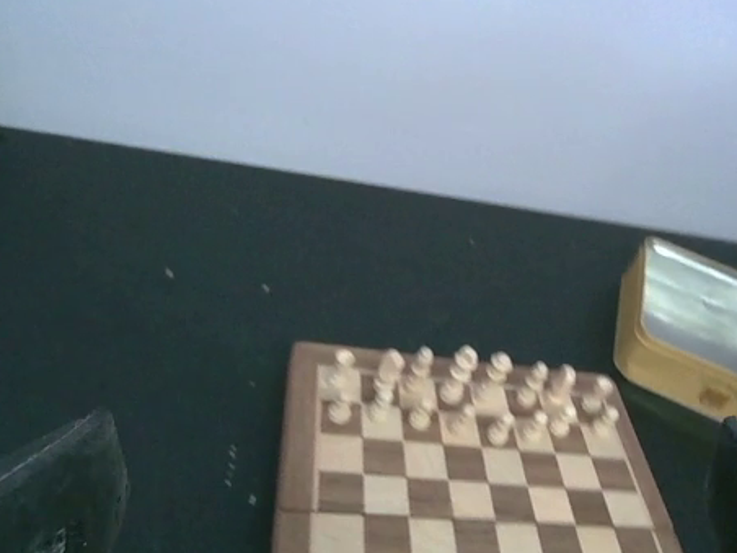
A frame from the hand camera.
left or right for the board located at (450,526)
right
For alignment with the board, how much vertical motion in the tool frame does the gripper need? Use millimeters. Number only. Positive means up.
-286
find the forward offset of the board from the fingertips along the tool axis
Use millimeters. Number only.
229
